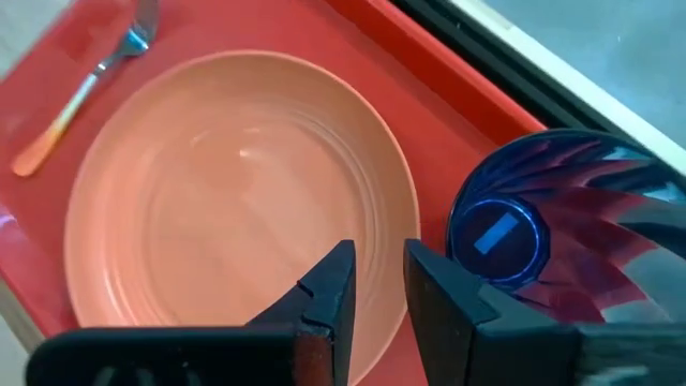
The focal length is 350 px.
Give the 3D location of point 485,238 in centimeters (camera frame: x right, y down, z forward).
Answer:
(8.7, 2.9, 22.2)

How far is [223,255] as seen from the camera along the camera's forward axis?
0.867 ft

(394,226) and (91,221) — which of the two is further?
(91,221)

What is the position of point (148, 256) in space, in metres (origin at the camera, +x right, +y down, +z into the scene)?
(-0.157, 0.049, 0.269)

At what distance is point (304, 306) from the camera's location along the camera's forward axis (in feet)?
0.21

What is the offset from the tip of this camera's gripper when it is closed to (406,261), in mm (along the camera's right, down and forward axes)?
(6, 1, -10)

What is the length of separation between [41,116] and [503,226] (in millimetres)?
396

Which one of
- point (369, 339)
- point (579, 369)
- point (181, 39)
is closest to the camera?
point (579, 369)

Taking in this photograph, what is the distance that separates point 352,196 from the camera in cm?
24.8

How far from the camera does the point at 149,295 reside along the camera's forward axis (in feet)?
0.86

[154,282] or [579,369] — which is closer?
[579,369]

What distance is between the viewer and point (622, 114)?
22.4cm

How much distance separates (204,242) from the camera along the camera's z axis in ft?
0.88

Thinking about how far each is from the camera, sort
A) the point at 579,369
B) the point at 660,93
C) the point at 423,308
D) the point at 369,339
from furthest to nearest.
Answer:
the point at 660,93 → the point at 369,339 → the point at 423,308 → the point at 579,369

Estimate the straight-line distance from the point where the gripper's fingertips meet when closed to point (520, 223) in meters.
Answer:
0.14

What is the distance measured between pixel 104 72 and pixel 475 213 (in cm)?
32.9

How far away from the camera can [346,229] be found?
249mm

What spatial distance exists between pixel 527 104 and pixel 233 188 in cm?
21.9

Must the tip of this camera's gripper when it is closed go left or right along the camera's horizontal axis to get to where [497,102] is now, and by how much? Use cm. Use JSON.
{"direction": "right", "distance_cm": 8.6}

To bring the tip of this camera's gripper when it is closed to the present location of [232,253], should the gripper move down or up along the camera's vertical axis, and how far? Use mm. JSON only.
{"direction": "down", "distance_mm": 27}

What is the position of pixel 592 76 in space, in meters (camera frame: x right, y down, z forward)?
(0.172, -0.083, 0.243)

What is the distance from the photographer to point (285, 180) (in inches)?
10.29

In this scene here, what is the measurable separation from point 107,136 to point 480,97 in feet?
0.88

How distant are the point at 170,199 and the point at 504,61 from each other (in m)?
0.27

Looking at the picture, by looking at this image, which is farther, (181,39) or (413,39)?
(181,39)

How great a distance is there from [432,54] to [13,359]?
413mm

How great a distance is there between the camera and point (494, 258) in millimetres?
219
